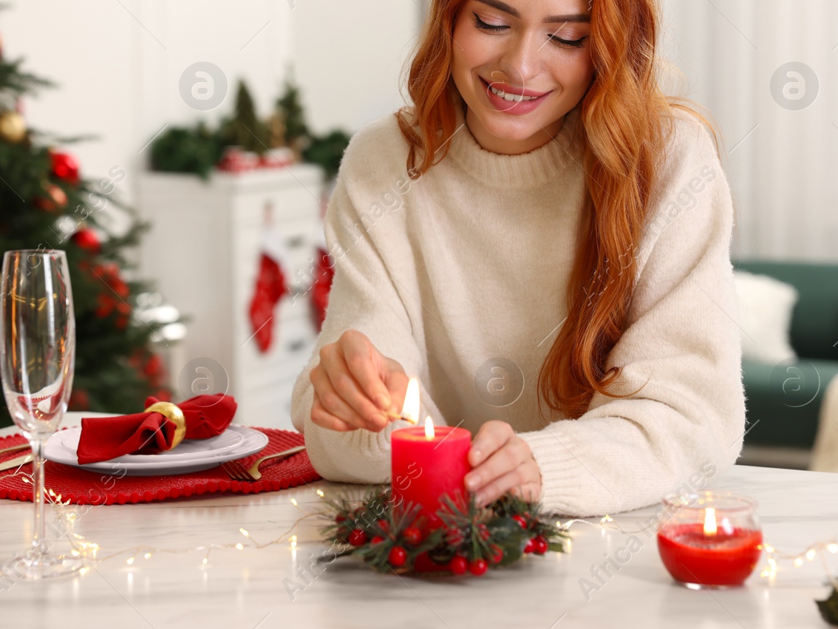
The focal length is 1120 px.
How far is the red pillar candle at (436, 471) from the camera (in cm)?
93.8
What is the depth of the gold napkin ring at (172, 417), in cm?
126.1
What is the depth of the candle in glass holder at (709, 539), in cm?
88.8
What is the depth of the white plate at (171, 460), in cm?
124.5
